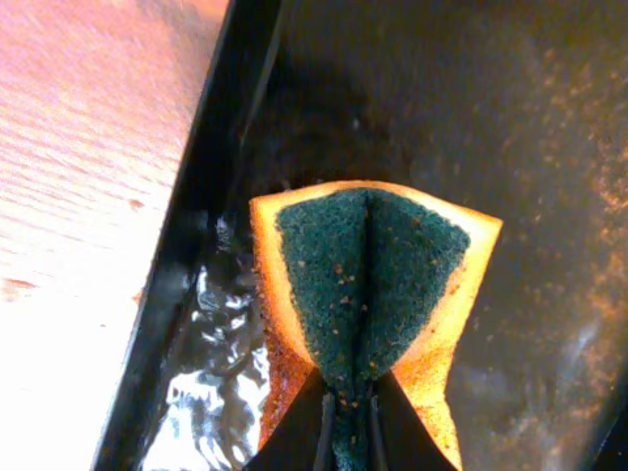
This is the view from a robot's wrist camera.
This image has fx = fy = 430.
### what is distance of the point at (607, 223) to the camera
The point at (607, 223) sits about 148 mm away.

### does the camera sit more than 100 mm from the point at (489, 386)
yes

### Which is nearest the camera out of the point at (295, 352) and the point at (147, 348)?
The point at (295, 352), it seems.

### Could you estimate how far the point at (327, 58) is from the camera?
It's 129 mm away.

